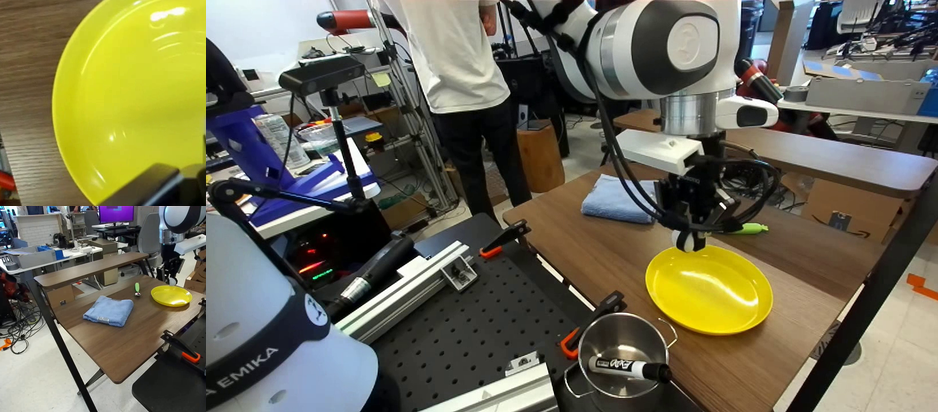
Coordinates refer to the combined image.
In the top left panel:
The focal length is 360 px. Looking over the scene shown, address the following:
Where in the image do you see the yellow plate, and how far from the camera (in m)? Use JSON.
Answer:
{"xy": [143, 85], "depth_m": 0.263}

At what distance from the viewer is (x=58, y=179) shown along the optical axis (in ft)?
1.020

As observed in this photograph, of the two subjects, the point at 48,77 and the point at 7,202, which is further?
the point at 7,202

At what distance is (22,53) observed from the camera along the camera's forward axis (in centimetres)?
29.4

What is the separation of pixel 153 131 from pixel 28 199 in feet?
0.422

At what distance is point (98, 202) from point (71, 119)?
17.0 centimetres

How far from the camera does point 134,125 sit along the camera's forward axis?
272 mm

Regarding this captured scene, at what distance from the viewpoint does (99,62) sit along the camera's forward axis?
26.9 cm

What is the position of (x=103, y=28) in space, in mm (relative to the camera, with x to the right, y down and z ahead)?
(1, -51, 260)

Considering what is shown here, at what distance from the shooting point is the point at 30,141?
12.20 inches

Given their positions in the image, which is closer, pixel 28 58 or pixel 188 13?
pixel 188 13

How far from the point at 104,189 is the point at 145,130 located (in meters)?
0.057

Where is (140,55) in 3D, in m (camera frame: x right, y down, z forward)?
(0.026, -0.034, 0.259)

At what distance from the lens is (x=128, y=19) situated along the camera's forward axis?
0.837 feet

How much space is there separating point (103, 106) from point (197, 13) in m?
0.096

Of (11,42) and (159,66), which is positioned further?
(11,42)

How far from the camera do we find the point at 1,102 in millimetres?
310

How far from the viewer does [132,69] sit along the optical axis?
26.3 cm
